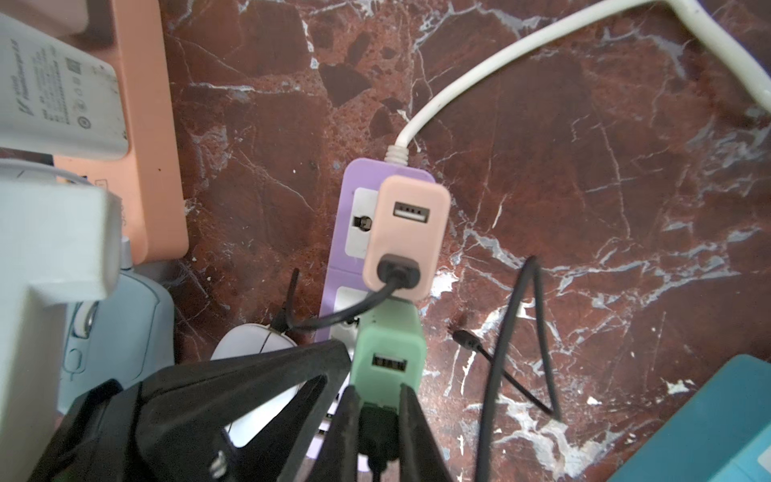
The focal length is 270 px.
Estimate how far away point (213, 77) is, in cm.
17.2
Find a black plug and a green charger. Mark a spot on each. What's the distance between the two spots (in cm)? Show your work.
Black plug: pixel (394, 266), depth ≈ 9.0 cm
Green charger: pixel (389, 355), depth ≈ 8.9 cm
Difference across the image ≈ 2.7 cm
Depth difference = 9.0 − 8.9 = 0.1 cm
Distance = √(difference across the image² + depth difference²) = √(2.7² + 0.1²) = 2.7 cm
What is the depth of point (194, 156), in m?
0.176
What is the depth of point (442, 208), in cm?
9.3
